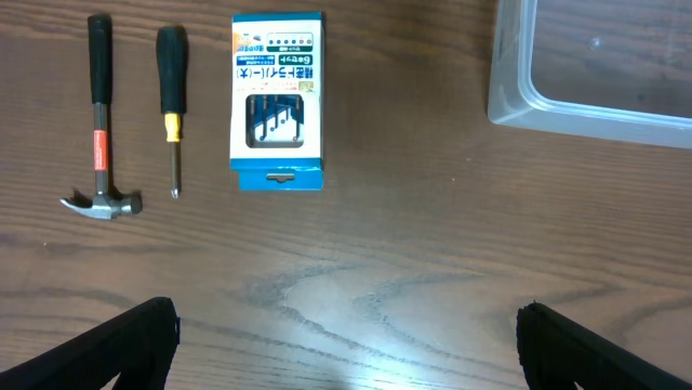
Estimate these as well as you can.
You're looking through the wrist camera. How would you move to aim straight at the box near (277, 38), in centimetres? A rough figure will do. Left 6 cm, then up 6 cm
Say the move that gets the fingers lined up with the dark screwdriver handle near (171, 38). In centimetres, please. A rough figure will do. Left 16 cm, then up 6 cm
Work out how far the gripper fingertips are from the hammer. In centimetres, please. A rough figure will do. Approximately 30 cm
Suppose you drive the end effector forward by 40 cm. Would you still come up short of the box near (277, 38)? No
How much further along its pointing direction must the tool tip go to reach the level of the dark screwdriver handle near (171, 38), in centimetres? A rough figure will do. Approximately 27 cm
